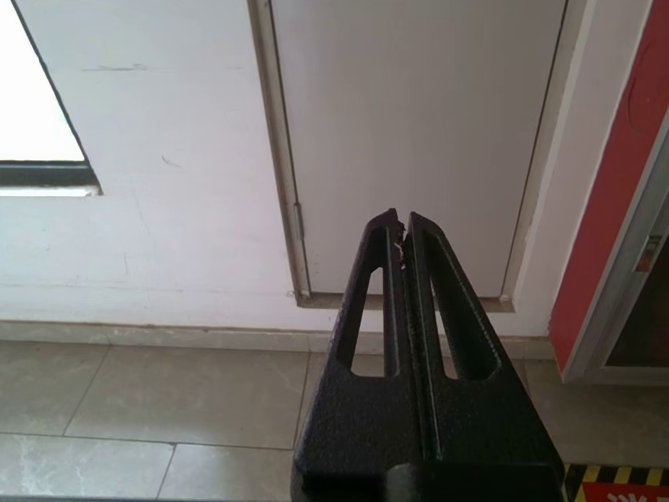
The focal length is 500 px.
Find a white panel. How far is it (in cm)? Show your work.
Pixel: (413, 122)
Edge pixels: (289, 133), (536, 133)
Size in pixels = 536 - 289 = 247 px
Physical size ≈ 49.6 cm
Depth = focal length × physical size / size in pixels = 500 × 49.6 / 247 = 100.4 cm
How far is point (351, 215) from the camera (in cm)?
115.9
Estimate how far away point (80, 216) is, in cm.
118.4
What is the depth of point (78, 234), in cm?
122.3
